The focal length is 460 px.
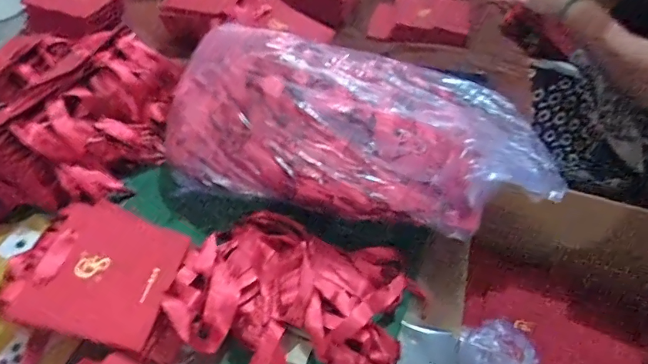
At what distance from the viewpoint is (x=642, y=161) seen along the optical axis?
0.831 meters

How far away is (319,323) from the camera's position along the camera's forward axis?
511 millimetres

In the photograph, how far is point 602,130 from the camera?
2.779 ft

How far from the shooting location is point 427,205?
1.667 ft

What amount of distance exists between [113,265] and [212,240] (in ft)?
0.365

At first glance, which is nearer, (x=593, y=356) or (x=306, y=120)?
(x=306, y=120)

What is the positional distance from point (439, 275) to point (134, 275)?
56.8 centimetres

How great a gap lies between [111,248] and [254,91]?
0.242 metres

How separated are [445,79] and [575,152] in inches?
17.45

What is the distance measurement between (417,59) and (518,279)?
44.4cm

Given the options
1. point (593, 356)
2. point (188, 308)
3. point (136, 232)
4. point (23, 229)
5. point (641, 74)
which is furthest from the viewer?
point (593, 356)

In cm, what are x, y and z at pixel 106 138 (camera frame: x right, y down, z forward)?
(-29.9, -6.0, 63.6)

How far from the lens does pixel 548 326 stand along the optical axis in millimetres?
860

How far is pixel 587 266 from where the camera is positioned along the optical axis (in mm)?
809

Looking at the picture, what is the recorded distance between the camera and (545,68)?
34.67 inches

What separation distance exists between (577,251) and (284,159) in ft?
1.881

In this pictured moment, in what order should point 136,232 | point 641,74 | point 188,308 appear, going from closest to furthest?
point 188,308 < point 136,232 < point 641,74

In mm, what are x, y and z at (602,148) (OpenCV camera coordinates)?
(516, -62, 856)

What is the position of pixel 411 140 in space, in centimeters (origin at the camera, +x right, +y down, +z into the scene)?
(10.1, -4.8, 53.2)

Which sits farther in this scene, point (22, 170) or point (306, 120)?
point (22, 170)

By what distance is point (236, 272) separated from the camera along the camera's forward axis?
524mm

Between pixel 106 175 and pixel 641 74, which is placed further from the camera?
pixel 641 74

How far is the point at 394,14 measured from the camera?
1.052 meters
